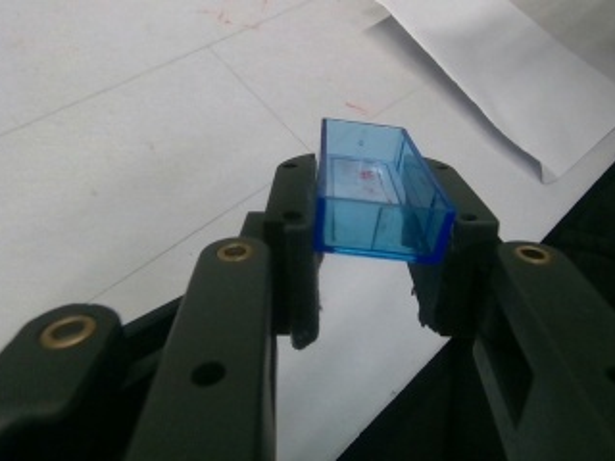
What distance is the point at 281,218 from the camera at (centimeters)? 8.8 centimeters
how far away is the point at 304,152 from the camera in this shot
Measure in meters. 0.213 meters
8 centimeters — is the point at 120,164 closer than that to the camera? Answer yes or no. no
